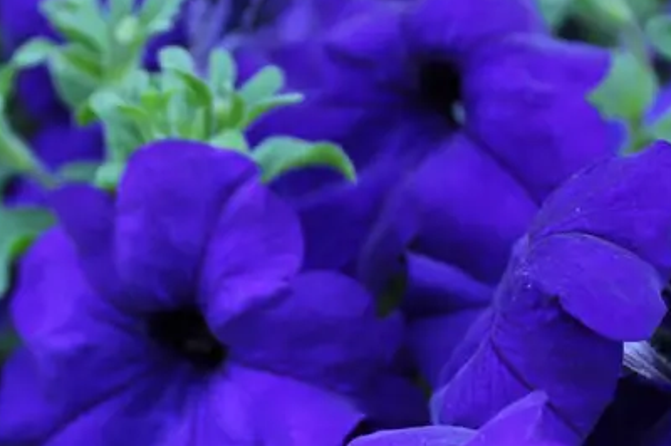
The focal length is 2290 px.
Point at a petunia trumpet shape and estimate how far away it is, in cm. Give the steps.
Location: (185, 336)
Edge pixels: (10, 359), (393, 322)
Apparent size = √((393 - 10)² + (359 - 322)²) = 385 px
True size ≈ 6.9 cm
Distance from the camera = focal length · true size / apparent size = 2290 · 6.9 / 385 = 41.0 cm
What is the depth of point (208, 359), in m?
0.43
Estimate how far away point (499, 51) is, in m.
0.44
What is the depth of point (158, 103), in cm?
41.8
